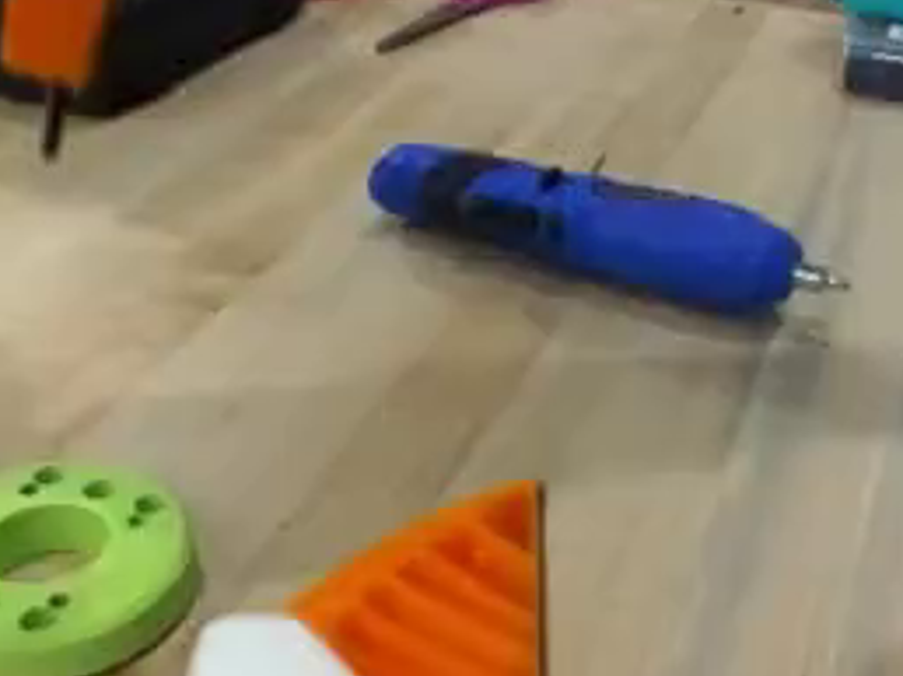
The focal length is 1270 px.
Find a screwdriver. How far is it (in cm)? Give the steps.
Pixel: (684, 250)
Edge pixels: (368, 184), (844, 282)
Size in the image = sqrt((844 - 368)^2 + (282 - 184)^2) = 486 px
Physical size: about 22.8 cm
Distance from the camera = focal length * physical size / size in the image = 1270 * 22.8 / 486 = 59.6 cm
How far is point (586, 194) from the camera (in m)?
0.567
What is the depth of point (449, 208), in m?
0.592
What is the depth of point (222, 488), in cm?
45.3
